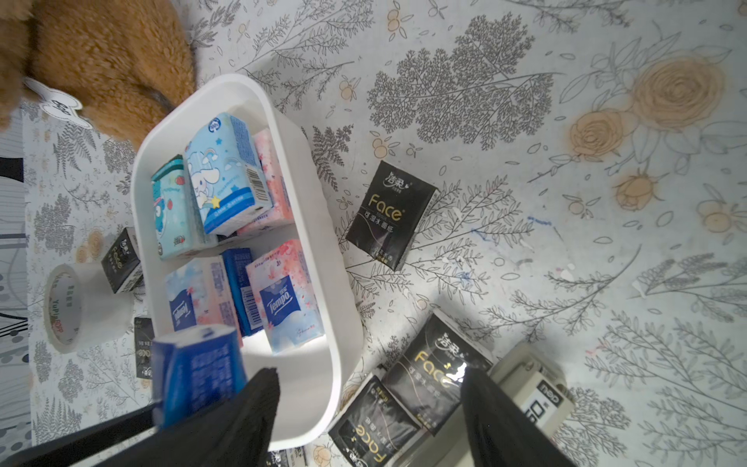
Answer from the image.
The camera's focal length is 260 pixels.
- Printed on a clear overhead transparency and flipped over, which side of the tape roll at pixel [86, 313] would the black packet at pixel [398, 198] show up on, left or right?
- Left.
- Suppose the tape roll at pixel [86, 313] was accidentally set down in the black packet at pixel [398, 198]'s spot. To return it, should it go right or left in this view?
- Left.
